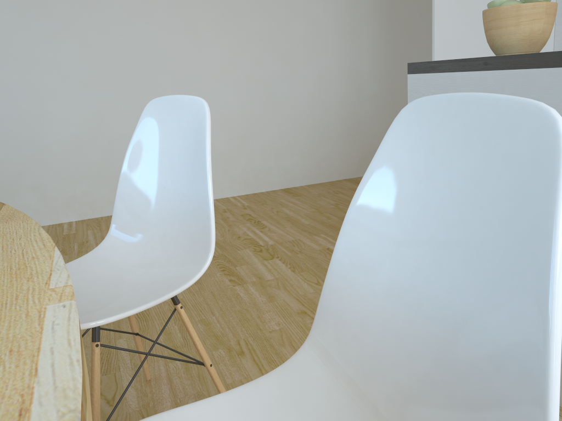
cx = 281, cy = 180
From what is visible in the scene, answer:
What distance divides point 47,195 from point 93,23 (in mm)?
1243

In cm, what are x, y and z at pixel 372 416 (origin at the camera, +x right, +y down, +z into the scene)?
(12, 31, 64)

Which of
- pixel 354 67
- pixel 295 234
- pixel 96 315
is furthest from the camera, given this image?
pixel 354 67

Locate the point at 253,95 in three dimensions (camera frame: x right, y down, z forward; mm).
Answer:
(-221, -675, 3865)

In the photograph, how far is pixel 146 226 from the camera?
136 centimetres

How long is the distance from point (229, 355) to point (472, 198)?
1336 mm

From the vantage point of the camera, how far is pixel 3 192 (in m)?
3.31

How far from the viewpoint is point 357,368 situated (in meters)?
0.69

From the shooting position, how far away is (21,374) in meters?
0.36

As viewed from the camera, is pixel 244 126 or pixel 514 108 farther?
pixel 244 126

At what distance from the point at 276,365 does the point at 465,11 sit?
91.1 inches

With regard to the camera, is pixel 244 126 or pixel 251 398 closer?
pixel 251 398

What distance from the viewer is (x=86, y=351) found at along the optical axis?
5.78 feet

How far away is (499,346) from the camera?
1.56 ft

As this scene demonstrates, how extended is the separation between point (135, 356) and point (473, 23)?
257 centimetres

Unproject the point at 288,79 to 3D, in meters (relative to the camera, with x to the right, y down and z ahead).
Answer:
(0.06, -0.82, 3.95)

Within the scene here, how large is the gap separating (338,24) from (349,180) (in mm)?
1319

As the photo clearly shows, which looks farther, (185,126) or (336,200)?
(336,200)

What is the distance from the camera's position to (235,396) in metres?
0.73

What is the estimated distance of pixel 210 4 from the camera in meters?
3.62

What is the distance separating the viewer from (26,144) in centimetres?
332

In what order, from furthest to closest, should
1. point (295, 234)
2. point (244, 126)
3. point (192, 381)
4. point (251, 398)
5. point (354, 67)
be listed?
1. point (354, 67)
2. point (244, 126)
3. point (295, 234)
4. point (192, 381)
5. point (251, 398)

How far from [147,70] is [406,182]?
3.20 metres
